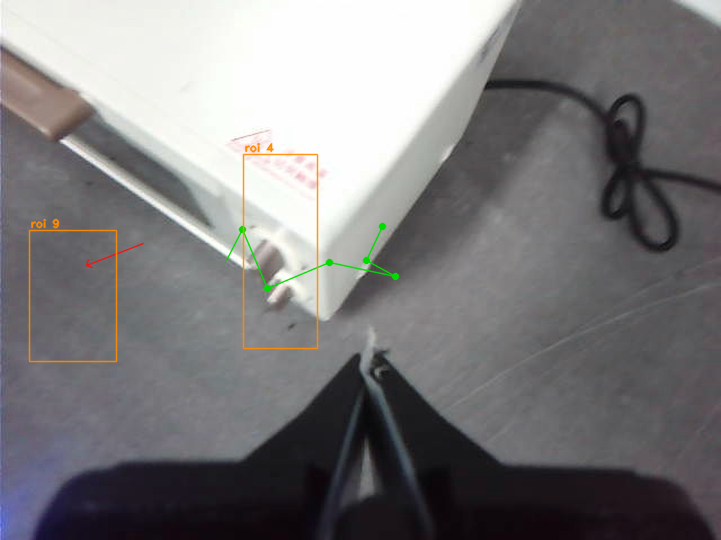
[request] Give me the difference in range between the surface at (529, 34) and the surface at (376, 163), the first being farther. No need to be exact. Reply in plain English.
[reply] The surface at (529, 34) is more remote from the camera than the surface at (376, 163) by 28 cm.
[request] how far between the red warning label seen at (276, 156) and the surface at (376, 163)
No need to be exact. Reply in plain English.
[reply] The distance separating the red warning label seen at (276, 156) and the surface at (376, 163) is roughly 5 cm.
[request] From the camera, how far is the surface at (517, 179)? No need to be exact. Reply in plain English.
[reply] The distance from the camera to the surface at (517, 179) comes out to 47 cm.
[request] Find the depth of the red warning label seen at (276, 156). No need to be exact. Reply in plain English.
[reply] The image puts the red warning label seen at (276, 156) at a depth of 24 cm.
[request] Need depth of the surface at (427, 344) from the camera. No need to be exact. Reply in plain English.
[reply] The distance from the camera to the surface at (427, 344) is 42 cm.
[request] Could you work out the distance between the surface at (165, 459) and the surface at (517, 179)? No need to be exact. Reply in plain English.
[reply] Taking depth into account, the surface at (165, 459) and the surface at (517, 179) are 38 cm apart.
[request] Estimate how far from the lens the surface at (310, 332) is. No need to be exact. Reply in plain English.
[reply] Relative to the camera, the surface at (310, 332) sits at a depth of 42 cm.
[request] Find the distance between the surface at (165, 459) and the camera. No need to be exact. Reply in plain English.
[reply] Measured from the camera, the surface at (165, 459) is 38 cm away.
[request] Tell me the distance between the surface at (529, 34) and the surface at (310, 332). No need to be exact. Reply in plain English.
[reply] The surface at (529, 34) and the surface at (310, 332) are 37 cm apart.
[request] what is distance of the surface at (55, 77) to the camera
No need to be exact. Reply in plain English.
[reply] The distance from the camera to the surface at (55, 77) is 25 cm.
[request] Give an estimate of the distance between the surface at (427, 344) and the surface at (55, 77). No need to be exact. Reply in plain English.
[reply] The direct distance between the surface at (427, 344) and the surface at (55, 77) works out to 31 cm.
